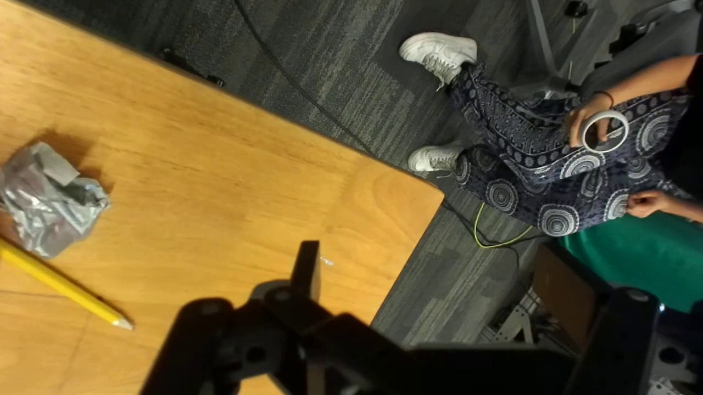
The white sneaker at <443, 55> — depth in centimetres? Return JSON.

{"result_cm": 125.4}

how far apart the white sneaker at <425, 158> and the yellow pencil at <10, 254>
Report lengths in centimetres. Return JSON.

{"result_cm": 134.9}

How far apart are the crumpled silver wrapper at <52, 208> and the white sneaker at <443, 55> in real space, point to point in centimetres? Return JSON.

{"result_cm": 123.2}

